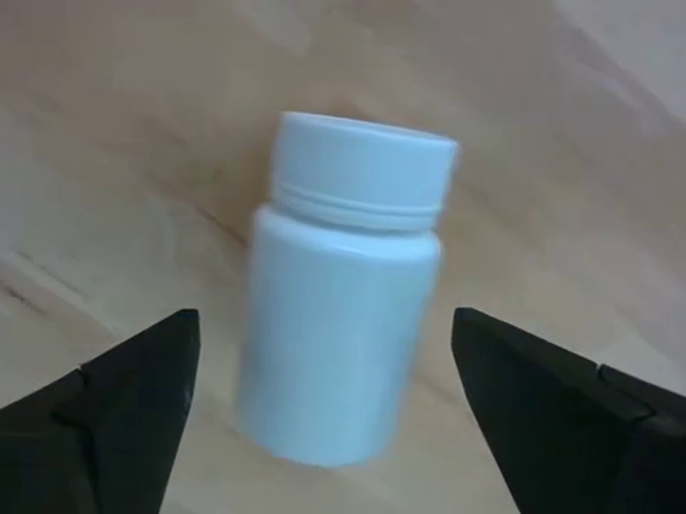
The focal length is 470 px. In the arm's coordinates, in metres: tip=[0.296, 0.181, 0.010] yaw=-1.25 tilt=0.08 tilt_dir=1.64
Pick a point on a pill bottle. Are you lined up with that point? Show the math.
Pill bottle: at (342, 307)
Going straight down, the gripper lands at: (337, 333)
Offset right in the image ≈ 0.000 m
Offset up in the image ≈ 0.015 m
Image right, in the arm's axes = (cos(yaw), sin(yaw)) = (cos(-1.25), sin(-1.25)) = (0.315, -0.949)
Image up, in the arm's axes = (-sin(yaw), cos(yaw)) = (0.949, 0.315)
Move = offset right · image right + offset up · image up = 0.000 · (0.315, -0.949) + 0.015 · (0.949, 0.315) = (0.014, 0.005) m
New position = tip + move = (0.296, 0.181) + (0.014, 0.005) = (0.310, 0.186) m
Distance to move = √(0.014² + 0.005²) = 0.015 m
Lined up (within 0.02 m)? 0.015 < 0.02, so yes
